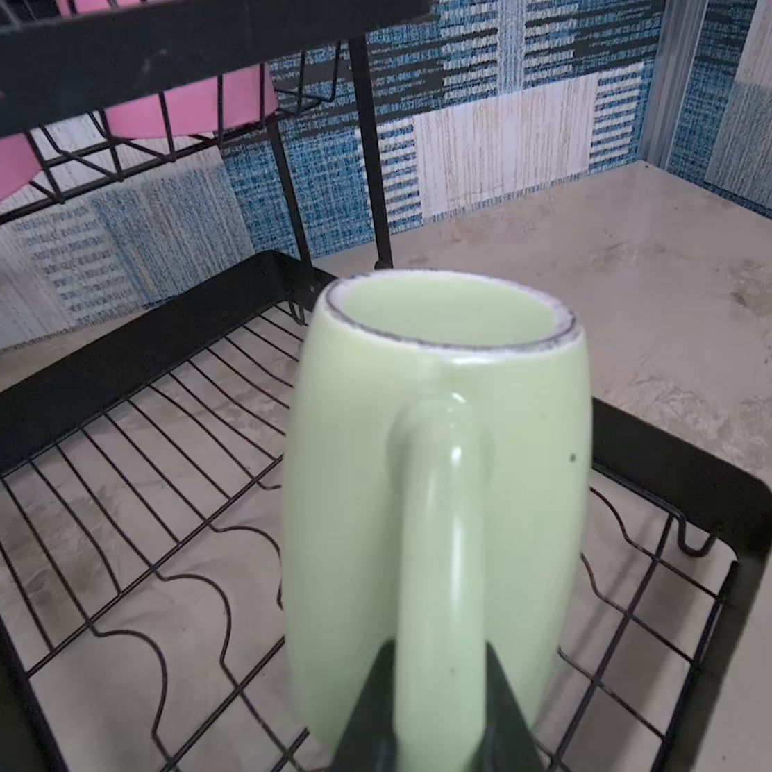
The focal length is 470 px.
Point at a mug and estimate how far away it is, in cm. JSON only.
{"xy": [440, 414], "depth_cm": 7.5}
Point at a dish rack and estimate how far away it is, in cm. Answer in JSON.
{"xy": [88, 505], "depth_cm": 31.0}
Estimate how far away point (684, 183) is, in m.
0.597
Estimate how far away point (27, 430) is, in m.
0.319
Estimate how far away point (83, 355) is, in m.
0.332
